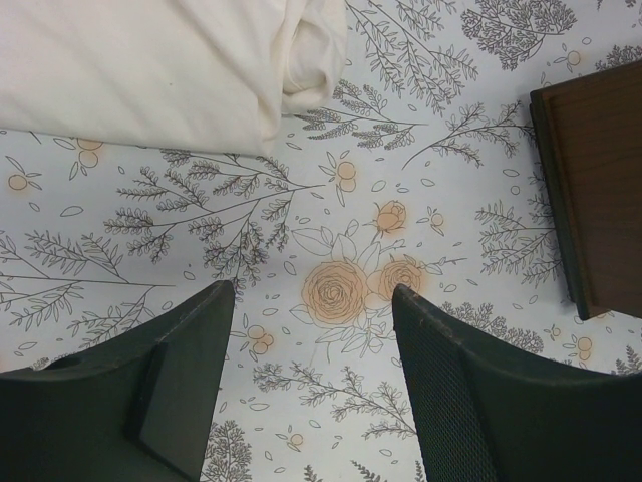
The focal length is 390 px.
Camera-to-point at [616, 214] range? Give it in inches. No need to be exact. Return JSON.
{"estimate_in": 8}
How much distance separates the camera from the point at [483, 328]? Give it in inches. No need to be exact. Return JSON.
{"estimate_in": 10}
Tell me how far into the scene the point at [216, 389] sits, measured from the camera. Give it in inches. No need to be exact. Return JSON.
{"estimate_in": 5}
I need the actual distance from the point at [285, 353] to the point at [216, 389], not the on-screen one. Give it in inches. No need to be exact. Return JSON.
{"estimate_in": 4}
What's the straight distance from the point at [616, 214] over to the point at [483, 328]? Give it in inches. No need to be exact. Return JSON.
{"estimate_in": 4}
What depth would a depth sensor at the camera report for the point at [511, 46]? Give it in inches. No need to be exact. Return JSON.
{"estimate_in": 9}
